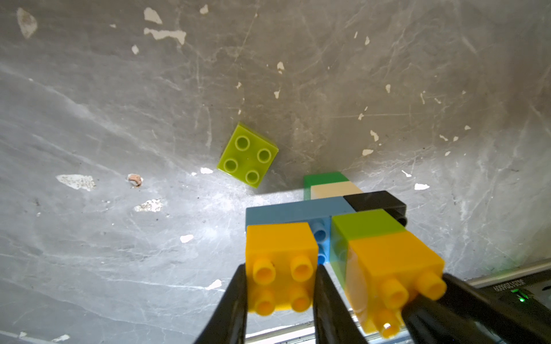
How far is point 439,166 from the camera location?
180mm

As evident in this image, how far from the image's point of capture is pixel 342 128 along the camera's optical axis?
0.154 meters

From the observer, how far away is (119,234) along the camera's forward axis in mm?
152

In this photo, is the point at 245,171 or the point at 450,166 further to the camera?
the point at 450,166

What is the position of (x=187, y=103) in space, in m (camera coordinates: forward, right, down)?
(0.132, -0.061, -0.042)

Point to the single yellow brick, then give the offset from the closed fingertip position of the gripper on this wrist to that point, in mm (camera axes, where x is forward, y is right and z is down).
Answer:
[280,238], offset (-6, 1, -20)

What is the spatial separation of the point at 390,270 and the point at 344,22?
143 mm

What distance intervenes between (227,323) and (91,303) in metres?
0.192

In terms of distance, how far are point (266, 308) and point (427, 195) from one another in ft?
0.619

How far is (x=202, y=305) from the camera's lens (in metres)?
0.188

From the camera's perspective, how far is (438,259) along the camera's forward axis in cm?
7.7

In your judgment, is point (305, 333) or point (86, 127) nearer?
point (86, 127)

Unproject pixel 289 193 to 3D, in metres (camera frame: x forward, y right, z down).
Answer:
(0.165, 0.011, 0.020)

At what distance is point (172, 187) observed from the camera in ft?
0.484

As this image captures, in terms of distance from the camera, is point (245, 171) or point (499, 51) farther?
point (499, 51)

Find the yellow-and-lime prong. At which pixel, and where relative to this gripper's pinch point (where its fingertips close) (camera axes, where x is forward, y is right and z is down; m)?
(387, 253), offset (-0.014, 0.047, -0.017)

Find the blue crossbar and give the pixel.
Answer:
(283, 211)

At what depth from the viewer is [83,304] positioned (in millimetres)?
167

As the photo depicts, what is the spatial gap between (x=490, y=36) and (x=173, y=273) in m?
0.319

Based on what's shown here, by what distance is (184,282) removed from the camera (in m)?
0.176

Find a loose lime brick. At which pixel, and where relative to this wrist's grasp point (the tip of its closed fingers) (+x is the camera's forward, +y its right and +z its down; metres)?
(247,155), offset (0.034, -0.020, -0.059)
